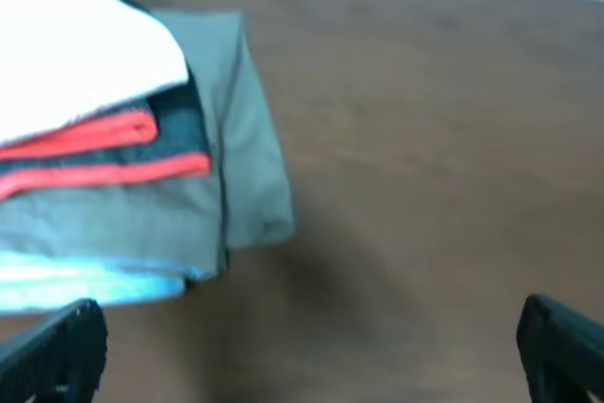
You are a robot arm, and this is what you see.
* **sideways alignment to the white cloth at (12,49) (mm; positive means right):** -182
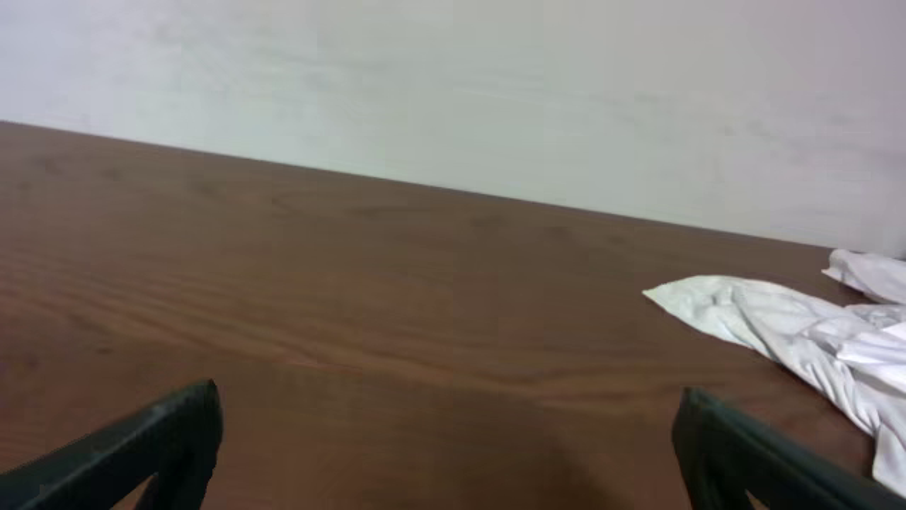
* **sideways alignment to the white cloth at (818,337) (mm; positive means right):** +309
